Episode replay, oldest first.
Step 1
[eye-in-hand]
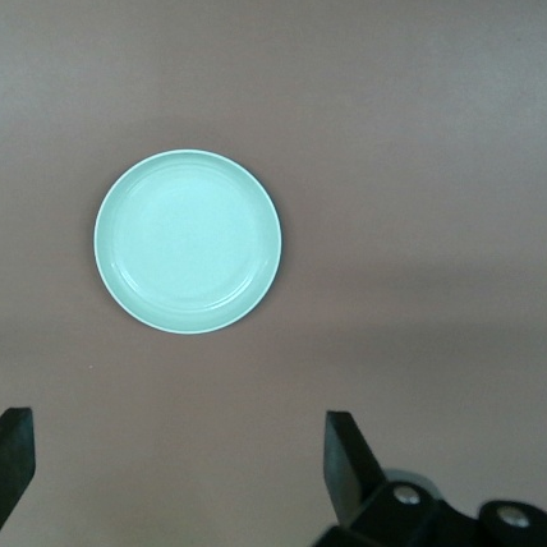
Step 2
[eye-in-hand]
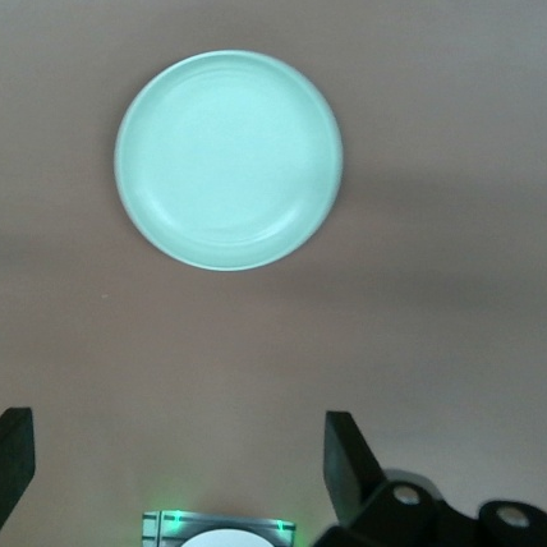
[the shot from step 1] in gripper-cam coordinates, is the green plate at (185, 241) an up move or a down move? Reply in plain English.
Up, toward the green plate at (185, 241).
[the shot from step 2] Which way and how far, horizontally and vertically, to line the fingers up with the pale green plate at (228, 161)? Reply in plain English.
Adjust 1.0 inches right and 3.9 inches up.
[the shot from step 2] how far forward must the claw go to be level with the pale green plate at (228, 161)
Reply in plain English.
12.2 inches forward.
